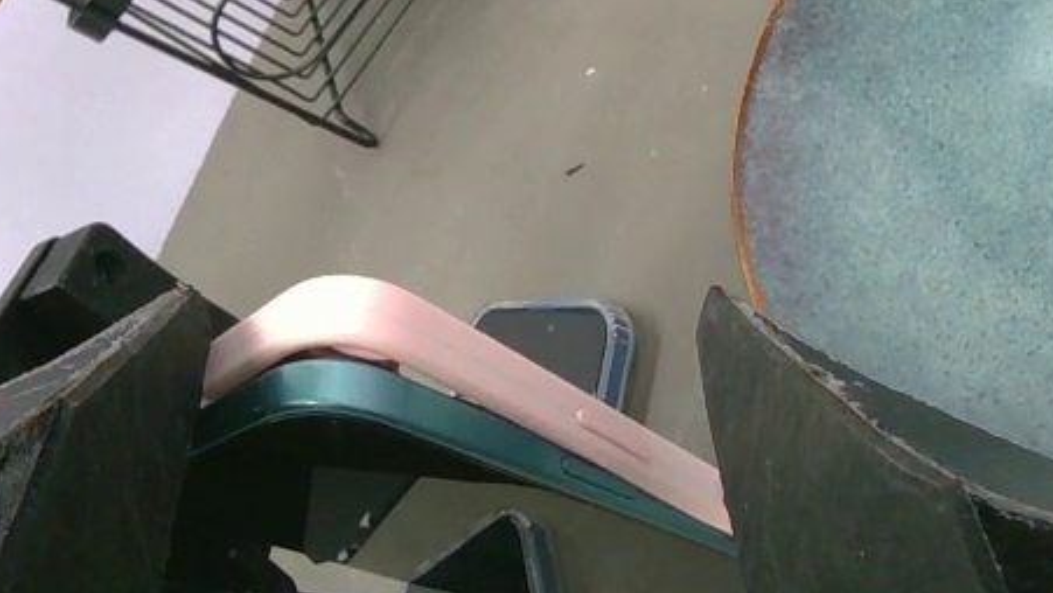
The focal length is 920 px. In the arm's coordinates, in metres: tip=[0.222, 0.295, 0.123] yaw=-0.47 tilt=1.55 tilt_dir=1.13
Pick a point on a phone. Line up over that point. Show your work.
Phone: pixel (419, 421)
Spot straight below the gripper: (462, 316)
Error right in the picture ~ -0.004 m
Error up in the picture ~ -0.019 m
Picture right, in the arm's axes = (cos(yaw), sin(yaw)) = (cos(-0.47), sin(-0.47)) = (0.892, -0.453)
Picture up, in the arm's axes = (-sin(yaw), cos(yaw)) = (0.453, 0.892)
Move = error right * picture right + error up * picture up = -0.004 * (0.892, -0.453) + (-0.019) * (0.453, 0.892) = (-0.012, -0.015) m
New position = tip + move = (0.222, 0.295) + (-0.012, -0.015) = (0.210, 0.280) m
Length of the move = sqrt((-0.012)**2 + (-0.015)**2) = 0.019 m
Lined up before moving (within 0.02 m)? 0.019 < 0.02, so yes
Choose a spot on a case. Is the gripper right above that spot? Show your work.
Case: pixel (442, 337)
Spot straight below the gripper: (462, 316)
Error right in the picture ~ 0.001 m
Error up in the picture ~ -0.007 m
Picture right, in the arm's axes = (cos(yaw), sin(yaw)) = (cos(-0.47), sin(-0.47)) = (0.892, -0.453)
Picture up, in the arm's axes = (-sin(yaw), cos(yaw)) = (0.453, 0.892)
Move = error right * picture right + error up * picture up = 0.001 * (0.892, -0.453) + (-0.007) * (0.453, 0.892) = (-0.002, -0.007) m
New position = tip + move = (0.222, 0.295) + (-0.002, -0.007) = (0.220, 0.288) m
Length of the move = sqrt((-0.002)**2 + (-0.007)**2) = 0.007 m
Lined up (within 0.02 m)? 0.007 < 0.02, so yes
